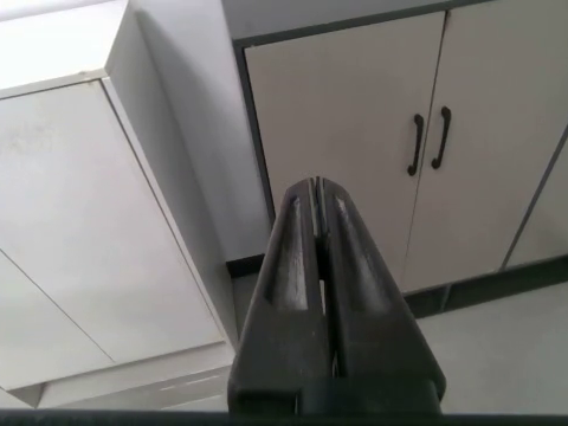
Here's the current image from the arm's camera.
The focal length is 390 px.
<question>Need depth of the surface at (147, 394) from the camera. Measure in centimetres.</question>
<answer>About 104.2 cm from the camera.</answer>
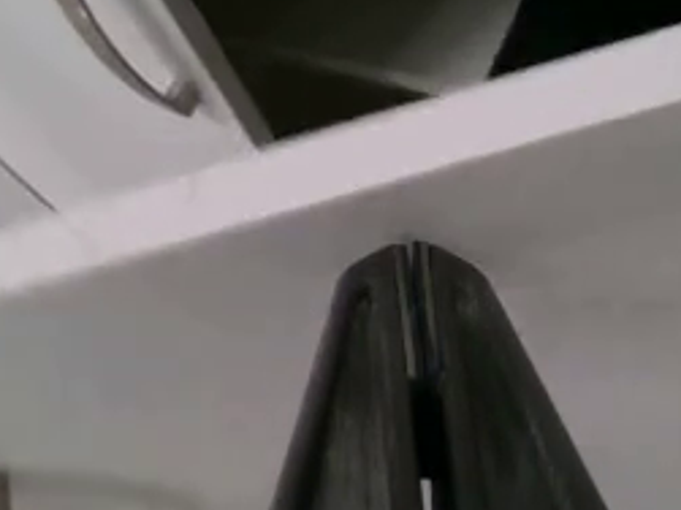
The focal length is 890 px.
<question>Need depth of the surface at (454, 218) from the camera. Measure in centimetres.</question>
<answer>About 11.7 cm from the camera.</answer>
